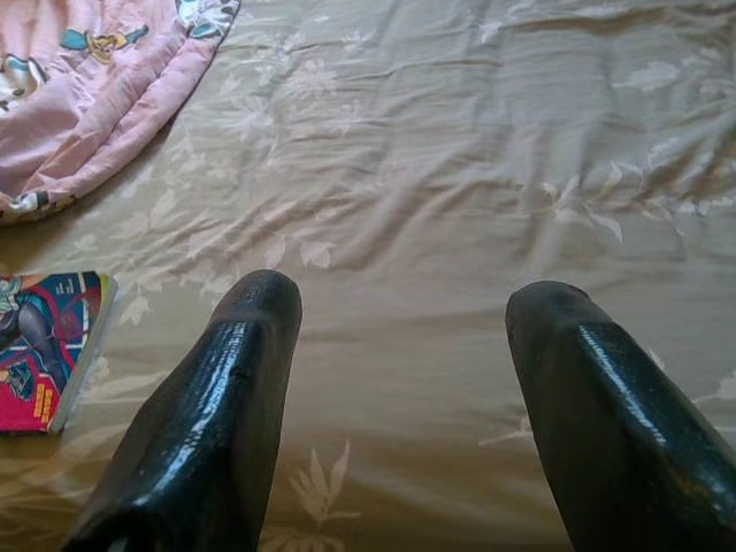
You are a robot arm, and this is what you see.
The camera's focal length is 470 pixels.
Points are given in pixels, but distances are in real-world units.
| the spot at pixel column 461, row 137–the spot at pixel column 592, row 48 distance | 9.7 inches |
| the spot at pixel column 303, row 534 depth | 14.3 inches |
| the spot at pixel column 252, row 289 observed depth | 3.6 inches |
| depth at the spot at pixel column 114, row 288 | 17.4 inches |
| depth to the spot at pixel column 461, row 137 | 20.6 inches |
